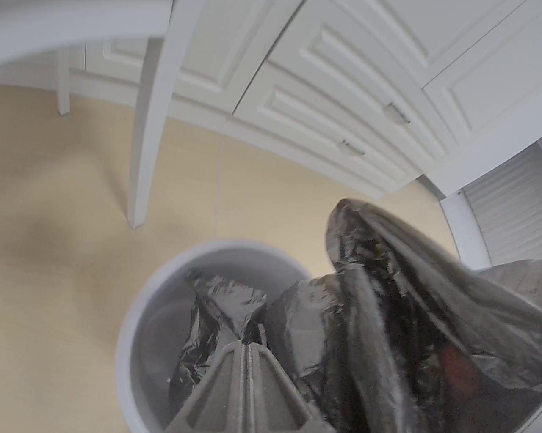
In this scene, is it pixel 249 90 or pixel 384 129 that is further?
pixel 384 129

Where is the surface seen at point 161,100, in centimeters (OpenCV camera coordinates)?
(-10.0, -11.2, 18.0)

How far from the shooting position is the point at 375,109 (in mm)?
568

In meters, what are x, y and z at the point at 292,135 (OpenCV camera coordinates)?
(0.069, -0.247, 0.660)

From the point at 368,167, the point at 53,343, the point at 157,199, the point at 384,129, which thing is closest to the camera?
the point at 53,343

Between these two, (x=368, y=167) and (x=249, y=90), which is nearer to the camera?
(x=249, y=90)

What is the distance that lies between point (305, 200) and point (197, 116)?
41.4 centimetres

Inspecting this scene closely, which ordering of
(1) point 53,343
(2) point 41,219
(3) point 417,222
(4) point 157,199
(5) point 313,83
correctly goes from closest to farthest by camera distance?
1. (1) point 53,343
2. (2) point 41,219
3. (4) point 157,199
4. (5) point 313,83
5. (3) point 417,222

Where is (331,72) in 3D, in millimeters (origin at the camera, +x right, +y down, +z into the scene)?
(151, -345, 474)

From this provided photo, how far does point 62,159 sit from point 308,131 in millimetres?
642

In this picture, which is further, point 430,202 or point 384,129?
point 430,202

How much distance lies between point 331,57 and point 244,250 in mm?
489

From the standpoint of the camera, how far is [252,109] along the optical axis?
56.1 centimetres

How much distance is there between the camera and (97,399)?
0.204m

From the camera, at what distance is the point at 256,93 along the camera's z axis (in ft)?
1.704

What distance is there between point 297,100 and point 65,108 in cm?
58.6

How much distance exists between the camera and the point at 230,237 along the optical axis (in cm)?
49.0

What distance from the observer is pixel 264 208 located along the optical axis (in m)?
0.590

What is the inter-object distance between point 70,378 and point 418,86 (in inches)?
38.69

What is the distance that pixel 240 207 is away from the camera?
54.6 centimetres

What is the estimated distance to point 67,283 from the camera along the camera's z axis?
25.9 centimetres

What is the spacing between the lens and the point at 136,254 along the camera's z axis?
13.92 inches
